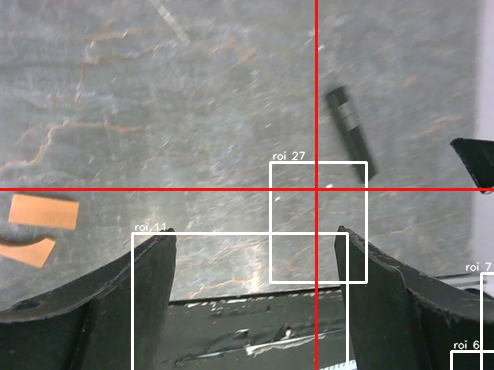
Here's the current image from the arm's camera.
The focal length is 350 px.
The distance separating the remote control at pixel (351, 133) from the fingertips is 44 centimetres.
